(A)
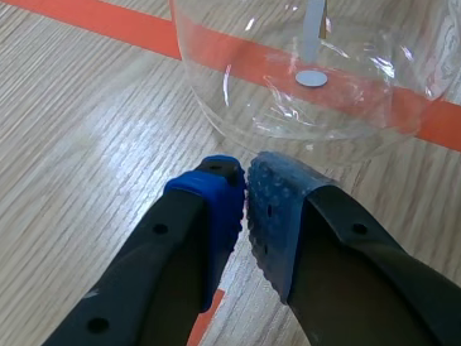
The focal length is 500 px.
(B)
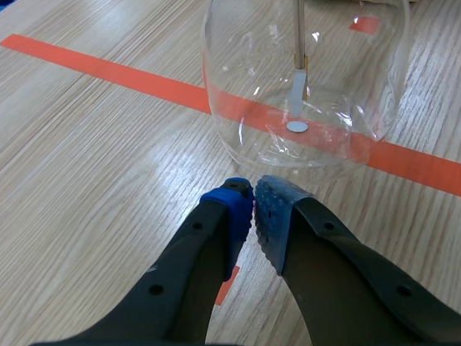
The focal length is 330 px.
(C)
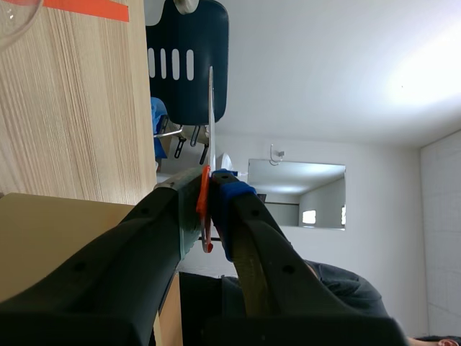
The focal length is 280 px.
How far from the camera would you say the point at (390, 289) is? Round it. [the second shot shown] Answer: around 7 centimeters
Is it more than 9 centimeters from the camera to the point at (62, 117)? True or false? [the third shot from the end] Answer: true
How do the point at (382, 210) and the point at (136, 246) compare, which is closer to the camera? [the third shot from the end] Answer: the point at (136, 246)
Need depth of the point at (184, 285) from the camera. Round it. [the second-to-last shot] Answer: around 7 centimeters
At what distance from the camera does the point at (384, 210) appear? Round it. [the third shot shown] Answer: around 257 centimeters
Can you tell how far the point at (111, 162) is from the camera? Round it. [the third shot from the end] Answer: around 19 centimeters
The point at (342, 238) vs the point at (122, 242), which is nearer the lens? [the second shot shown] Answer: the point at (342, 238)
